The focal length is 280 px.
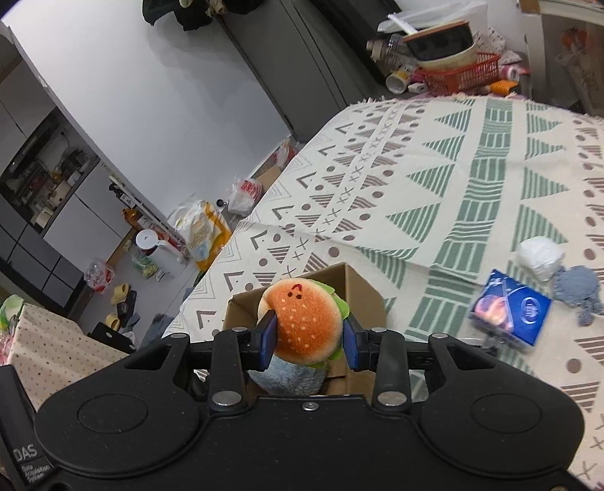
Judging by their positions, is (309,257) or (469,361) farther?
(309,257)

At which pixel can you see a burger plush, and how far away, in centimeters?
(302, 321), 12.7 centimeters

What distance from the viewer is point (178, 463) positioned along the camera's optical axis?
3.5cm

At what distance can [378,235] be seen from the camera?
37.6 cm

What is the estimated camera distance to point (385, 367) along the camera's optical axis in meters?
0.072

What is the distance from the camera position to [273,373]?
0.810ft

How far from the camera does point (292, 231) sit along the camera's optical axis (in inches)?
17.35

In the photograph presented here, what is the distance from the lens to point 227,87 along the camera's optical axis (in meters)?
1.289

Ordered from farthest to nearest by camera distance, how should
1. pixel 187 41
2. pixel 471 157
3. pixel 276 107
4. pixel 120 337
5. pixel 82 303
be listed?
pixel 82 303 → pixel 276 107 → pixel 120 337 → pixel 187 41 → pixel 471 157

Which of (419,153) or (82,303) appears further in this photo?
(82,303)

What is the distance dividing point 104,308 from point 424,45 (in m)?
2.368

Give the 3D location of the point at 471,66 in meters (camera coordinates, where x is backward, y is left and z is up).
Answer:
(-0.420, -0.334, 0.376)

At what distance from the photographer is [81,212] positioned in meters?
1.757

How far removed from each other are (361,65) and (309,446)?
0.830 meters

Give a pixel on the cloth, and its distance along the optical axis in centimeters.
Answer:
(453, 181), 35.6 centimeters

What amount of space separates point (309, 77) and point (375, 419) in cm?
147.4

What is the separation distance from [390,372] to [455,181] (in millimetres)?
365

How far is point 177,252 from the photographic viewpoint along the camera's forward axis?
54.07 inches

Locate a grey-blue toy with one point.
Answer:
(578, 291)

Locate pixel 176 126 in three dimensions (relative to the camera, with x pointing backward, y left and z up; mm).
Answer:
(-1167, 648, 594)
